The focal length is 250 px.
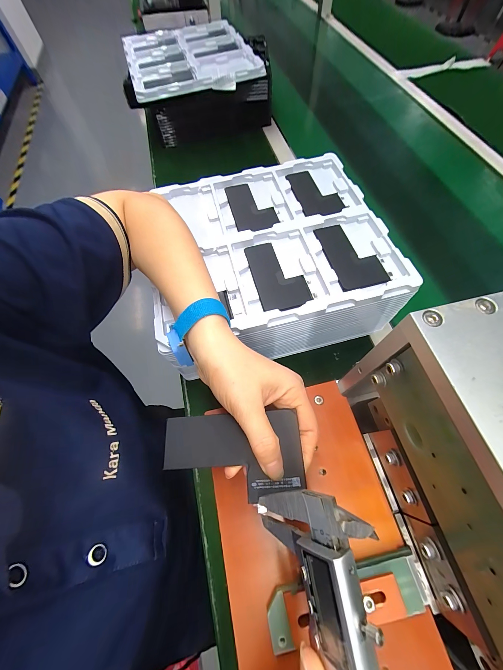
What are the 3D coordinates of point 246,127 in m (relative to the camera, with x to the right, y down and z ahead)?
(-0.014, -0.586, 0.703)

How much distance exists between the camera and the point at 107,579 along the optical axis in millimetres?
173

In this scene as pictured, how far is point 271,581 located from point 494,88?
1.196 meters

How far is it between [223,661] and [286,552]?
7.35 inches

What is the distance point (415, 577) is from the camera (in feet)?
0.589

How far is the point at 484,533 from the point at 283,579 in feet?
0.456

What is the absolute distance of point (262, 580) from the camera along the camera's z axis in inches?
7.41

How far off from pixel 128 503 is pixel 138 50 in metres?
0.869

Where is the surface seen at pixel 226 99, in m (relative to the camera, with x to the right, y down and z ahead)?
(-0.057, -0.528, 0.559)

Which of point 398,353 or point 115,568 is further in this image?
point 115,568

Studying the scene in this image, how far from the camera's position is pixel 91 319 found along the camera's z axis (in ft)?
0.853

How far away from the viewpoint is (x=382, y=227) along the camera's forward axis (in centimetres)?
33.6

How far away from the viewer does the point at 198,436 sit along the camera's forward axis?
0.652 feet

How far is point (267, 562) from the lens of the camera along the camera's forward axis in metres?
0.192

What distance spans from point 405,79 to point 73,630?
50.14 inches

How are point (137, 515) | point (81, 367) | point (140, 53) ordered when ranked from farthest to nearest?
1. point (140, 53)
2. point (81, 367)
3. point (137, 515)

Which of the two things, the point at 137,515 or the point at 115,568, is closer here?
the point at 115,568

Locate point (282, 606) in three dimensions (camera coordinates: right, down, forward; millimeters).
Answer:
(22, 193, 177)

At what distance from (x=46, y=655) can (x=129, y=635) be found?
0.186 ft

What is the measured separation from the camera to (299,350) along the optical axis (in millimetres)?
378

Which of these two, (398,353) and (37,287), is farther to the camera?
(37,287)

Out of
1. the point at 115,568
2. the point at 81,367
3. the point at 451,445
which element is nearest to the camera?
the point at 451,445

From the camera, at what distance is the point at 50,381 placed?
0.194m
